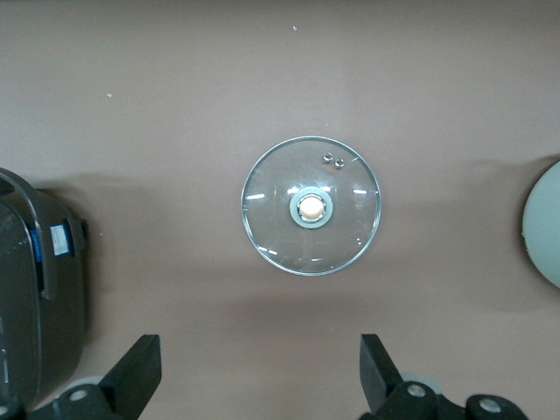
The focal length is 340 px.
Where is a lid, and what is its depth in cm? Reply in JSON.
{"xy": [311, 197], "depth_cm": 54.5}
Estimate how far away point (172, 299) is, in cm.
60.8
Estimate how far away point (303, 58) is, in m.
0.568
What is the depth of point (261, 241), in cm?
59.4
